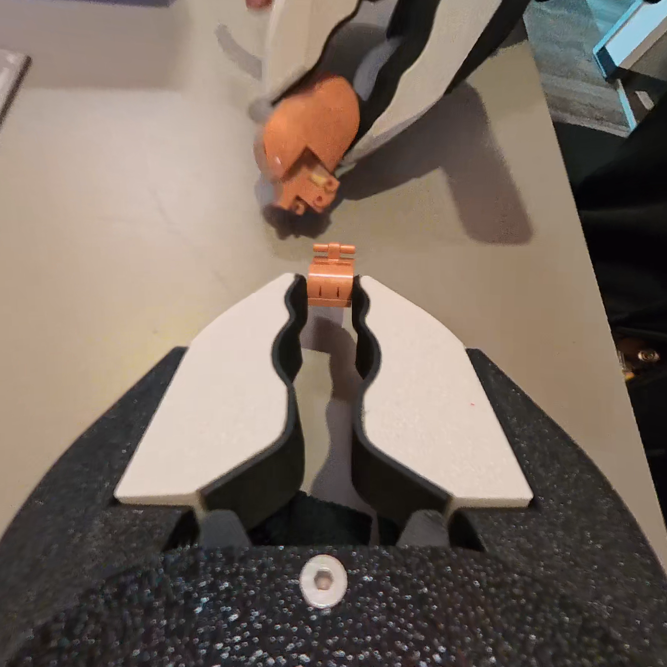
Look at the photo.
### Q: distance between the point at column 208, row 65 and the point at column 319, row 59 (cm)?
Close to 9.7 cm.

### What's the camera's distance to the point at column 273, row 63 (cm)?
Looks like 13.8 cm.

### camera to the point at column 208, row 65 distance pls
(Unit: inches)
The depth is 7.9 in.

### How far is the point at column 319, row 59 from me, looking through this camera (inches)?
Estimated at 5.4 in.

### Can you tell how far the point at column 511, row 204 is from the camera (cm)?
Around 22.6 cm.

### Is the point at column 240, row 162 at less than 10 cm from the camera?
nope

